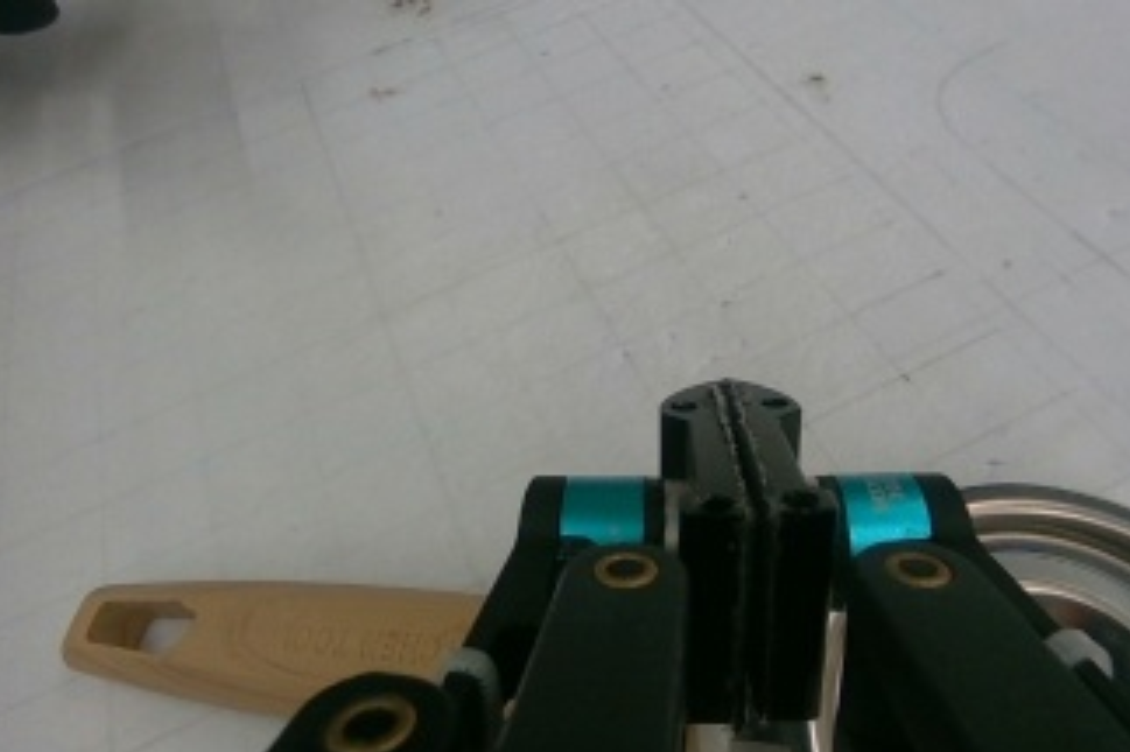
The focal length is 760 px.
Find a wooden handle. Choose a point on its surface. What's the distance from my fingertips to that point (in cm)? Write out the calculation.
Where the fingertips would meet: at (702, 477), depth ≈ 11.2 cm
Wooden handle: at (274, 638), depth ≈ 12.8 cm
Forward = object depth - fingertip depth = 12.8 - 11.2 = 1.6 cm
Right of the fingertips ≈ -7.1 cm
Down from the fingertips ≈ 2.9 cm
Total distance = √(forward² + right² + down²) = √(1.6² + (-7.1)² + 2.9²) = 7.8 cm
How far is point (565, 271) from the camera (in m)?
0.192
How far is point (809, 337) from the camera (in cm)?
16.7
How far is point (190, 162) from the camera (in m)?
0.246
